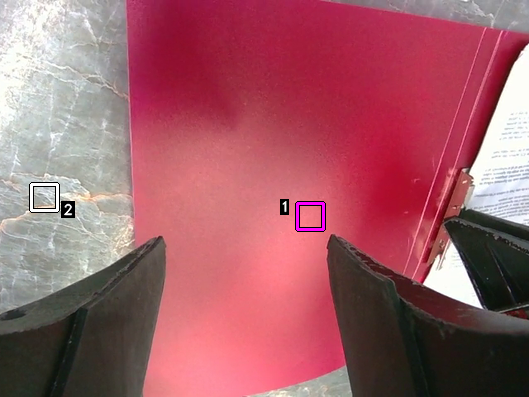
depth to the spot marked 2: 0.202 m.
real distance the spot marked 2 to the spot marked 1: 0.175 m.
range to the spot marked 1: 0.268 m.
